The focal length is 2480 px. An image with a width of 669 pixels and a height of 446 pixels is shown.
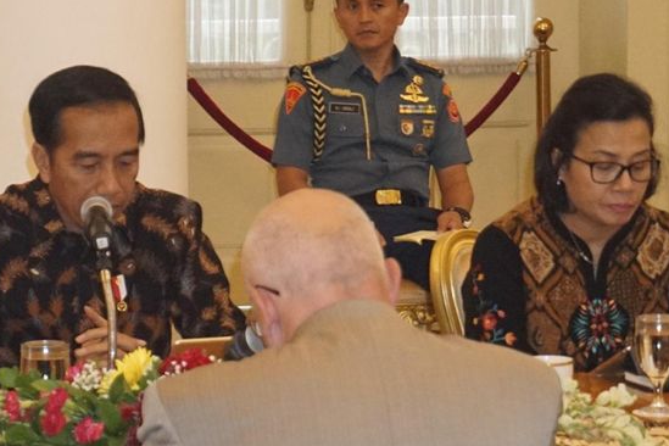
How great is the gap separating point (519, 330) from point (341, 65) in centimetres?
366

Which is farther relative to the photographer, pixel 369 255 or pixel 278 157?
pixel 278 157

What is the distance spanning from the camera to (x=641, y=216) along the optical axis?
212 inches

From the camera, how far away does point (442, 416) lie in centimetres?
240

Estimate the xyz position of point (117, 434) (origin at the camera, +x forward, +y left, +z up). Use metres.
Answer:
(3.21, 0.28, -0.27)

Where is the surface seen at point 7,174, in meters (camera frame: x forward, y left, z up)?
(5.97, 0.79, 0.12)

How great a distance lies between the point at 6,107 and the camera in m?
5.95

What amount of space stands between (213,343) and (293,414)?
2099 millimetres

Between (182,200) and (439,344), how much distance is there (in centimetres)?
266

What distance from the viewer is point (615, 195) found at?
5.15 m

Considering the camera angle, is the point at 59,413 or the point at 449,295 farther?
the point at 449,295

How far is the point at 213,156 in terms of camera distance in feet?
37.4

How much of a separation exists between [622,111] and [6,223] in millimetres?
1330

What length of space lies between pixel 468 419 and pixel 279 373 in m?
0.19

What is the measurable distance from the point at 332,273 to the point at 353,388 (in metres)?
0.21

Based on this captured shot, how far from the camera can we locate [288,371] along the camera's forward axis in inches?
94.2

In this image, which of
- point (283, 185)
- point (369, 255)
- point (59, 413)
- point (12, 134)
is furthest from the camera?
point (283, 185)

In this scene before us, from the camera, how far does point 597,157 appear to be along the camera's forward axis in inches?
204

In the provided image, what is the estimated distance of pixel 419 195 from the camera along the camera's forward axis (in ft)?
28.5

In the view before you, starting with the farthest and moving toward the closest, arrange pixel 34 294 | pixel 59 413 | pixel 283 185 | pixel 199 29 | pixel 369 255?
1. pixel 199 29
2. pixel 283 185
3. pixel 34 294
4. pixel 59 413
5. pixel 369 255

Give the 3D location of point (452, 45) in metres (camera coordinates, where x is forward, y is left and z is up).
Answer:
(11.60, -0.55, 0.83)

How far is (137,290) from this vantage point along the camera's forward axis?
4965 mm

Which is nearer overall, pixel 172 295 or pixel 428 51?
pixel 172 295
